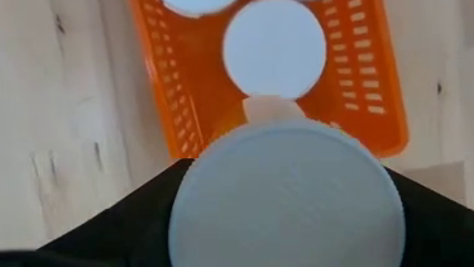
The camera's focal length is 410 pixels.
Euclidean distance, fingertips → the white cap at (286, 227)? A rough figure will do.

Around 3 cm, I'd say.

